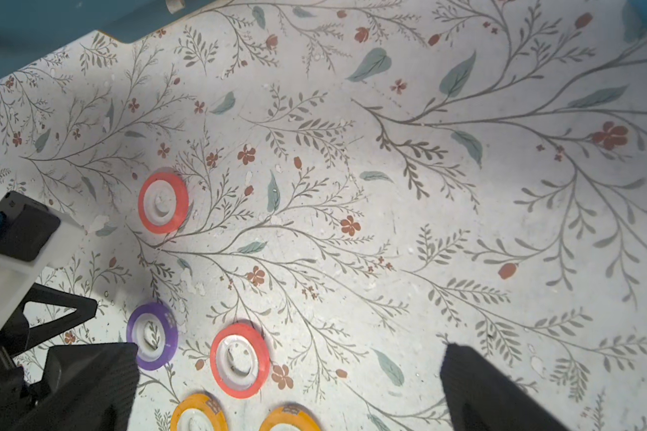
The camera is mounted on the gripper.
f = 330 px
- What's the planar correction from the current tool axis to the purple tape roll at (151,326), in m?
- left 0.132 m / down 0.171 m
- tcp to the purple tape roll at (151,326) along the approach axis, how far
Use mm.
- ~160 mm
